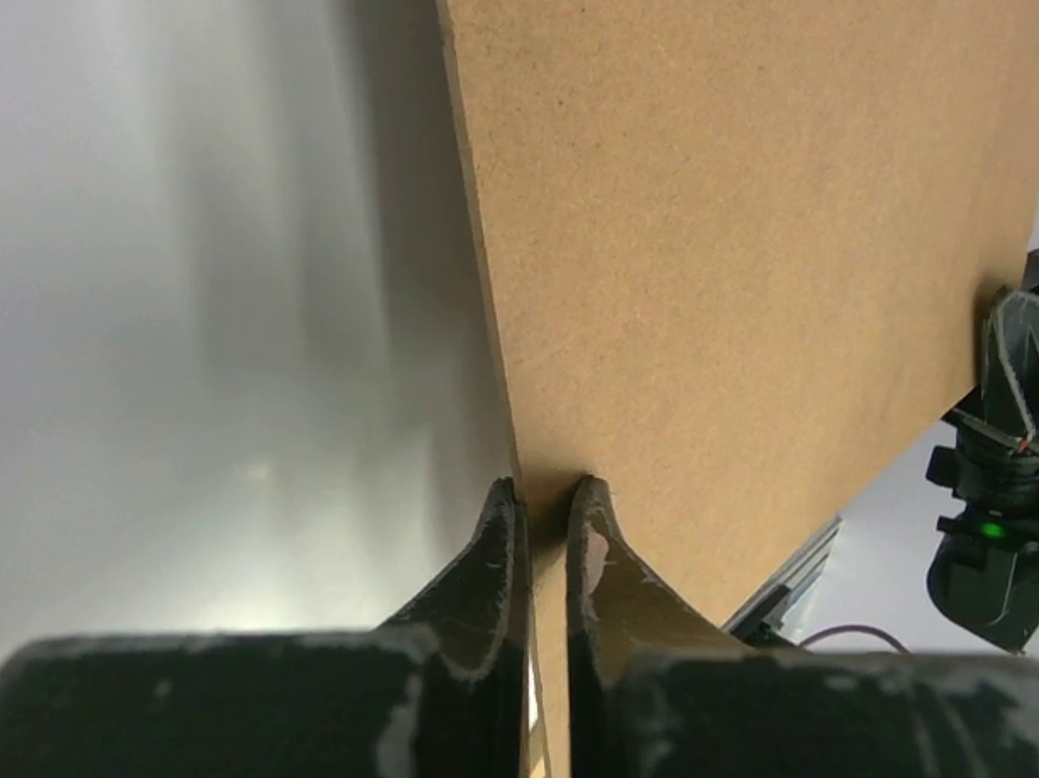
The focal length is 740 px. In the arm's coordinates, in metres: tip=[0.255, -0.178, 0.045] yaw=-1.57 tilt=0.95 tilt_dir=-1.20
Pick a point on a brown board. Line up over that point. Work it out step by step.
Brown board: pixel (756, 158)
Going straight down, the gripper lands at: (416, 427)
Error right in the image ≈ 0.071 m
Error up in the image ≈ 0.053 m
Image right, in the arm's axes = (cos(yaw), sin(yaw)) = (cos(-1.57), sin(-1.57)) = (0.001, -1.000)
Image up, in the arm's axes = (-sin(yaw), cos(yaw)) = (1.000, 0.001)
Move = error right × image right + error up × image up = 0.071 × (0.001, -1.000) + 0.053 × (1.000, 0.001) = (0.053, -0.071) m
Target = tip + move = (0.255, -0.178) + (0.053, -0.071) = (0.308, -0.249) m
Distance to move = √(0.053² + (-0.071)²) = 0.089 m
Lined up before the move (within 0.02 m)? 0.089 ≥ 0.02, so no
